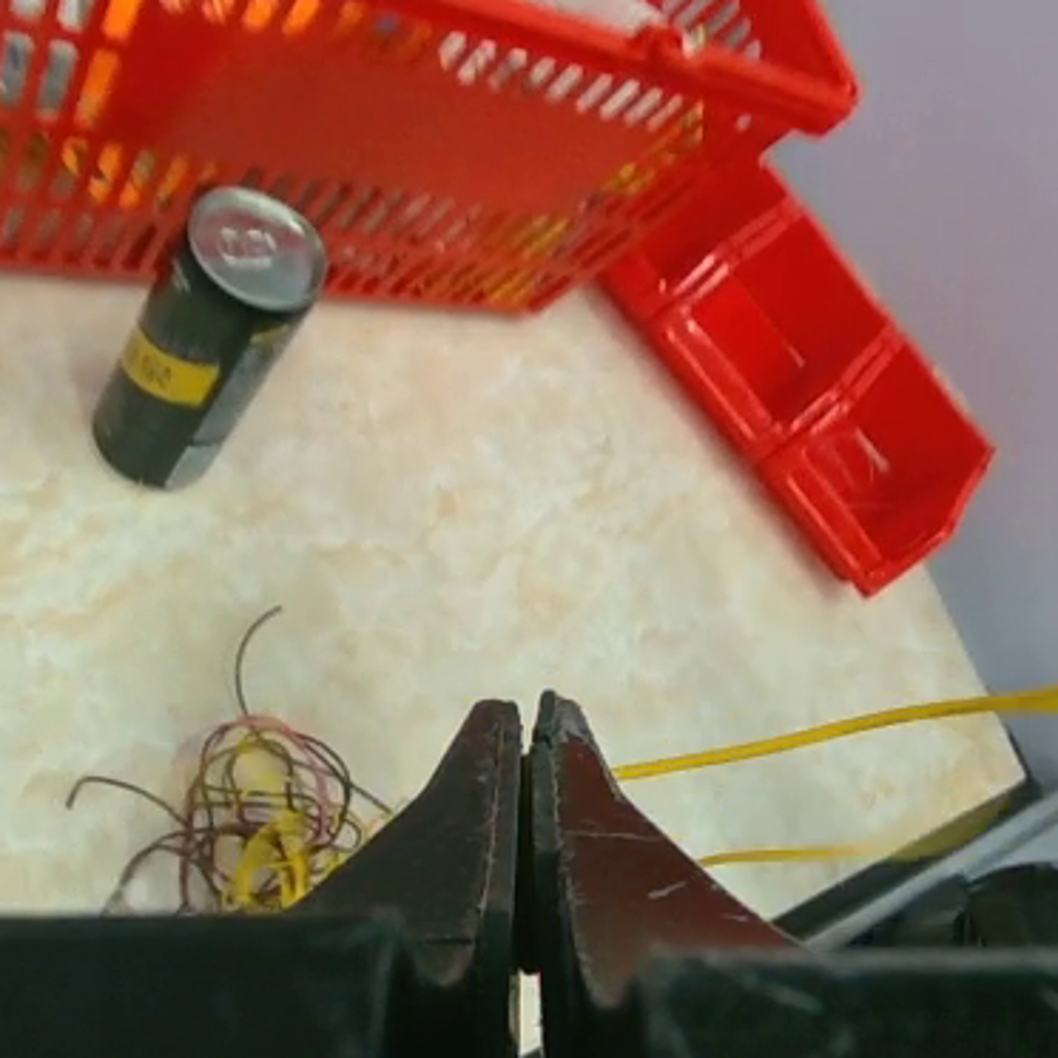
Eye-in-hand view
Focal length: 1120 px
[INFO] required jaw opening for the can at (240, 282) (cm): 5
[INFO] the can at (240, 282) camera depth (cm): 41
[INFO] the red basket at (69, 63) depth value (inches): 16
